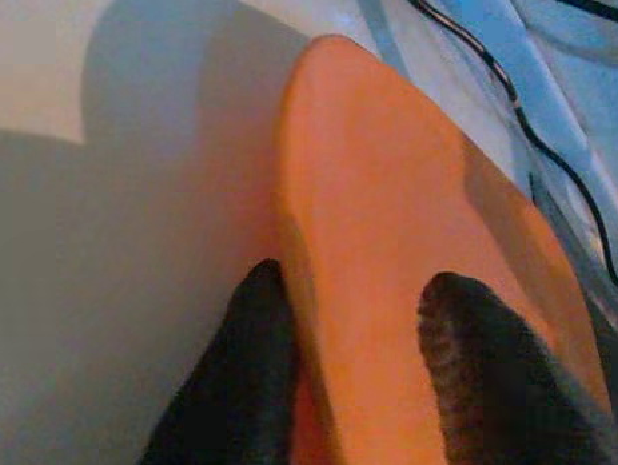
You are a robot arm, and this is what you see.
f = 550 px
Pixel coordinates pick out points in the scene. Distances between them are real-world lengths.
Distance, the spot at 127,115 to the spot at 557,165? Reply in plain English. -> Straight-line distance, the spot at 127,115 to the spot at 557,165: 15.8 inches.
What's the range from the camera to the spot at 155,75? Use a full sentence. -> Looking through the camera, the spot at 155,75 is about 4.7 inches away.
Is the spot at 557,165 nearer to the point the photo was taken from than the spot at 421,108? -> No
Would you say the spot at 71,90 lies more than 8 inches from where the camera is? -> No
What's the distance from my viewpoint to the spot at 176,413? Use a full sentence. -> Looking through the camera, the spot at 176,413 is about 2.6 inches away.
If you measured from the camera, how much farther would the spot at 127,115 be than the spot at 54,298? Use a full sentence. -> Relative to the camera, the spot at 127,115 is deeper than the spot at 54,298 by 1.0 inches.
